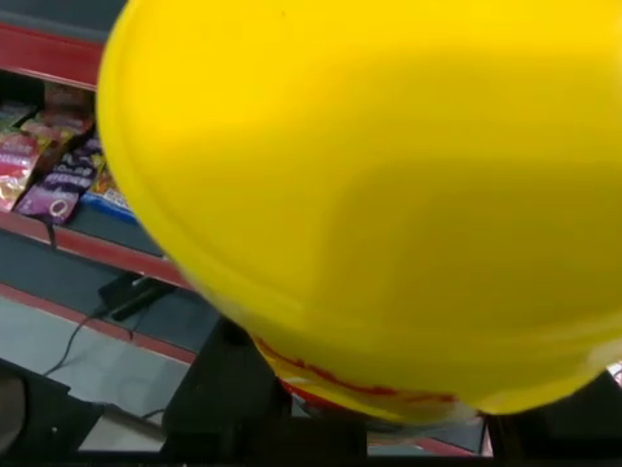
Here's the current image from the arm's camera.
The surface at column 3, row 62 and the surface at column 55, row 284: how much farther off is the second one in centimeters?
Roughly 83 centimetres
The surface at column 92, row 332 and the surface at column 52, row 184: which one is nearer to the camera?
The surface at column 52, row 184
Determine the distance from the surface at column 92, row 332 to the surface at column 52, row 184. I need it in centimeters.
Roughly 54 centimetres
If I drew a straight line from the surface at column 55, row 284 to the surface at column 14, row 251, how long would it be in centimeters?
Roughly 18 centimetres
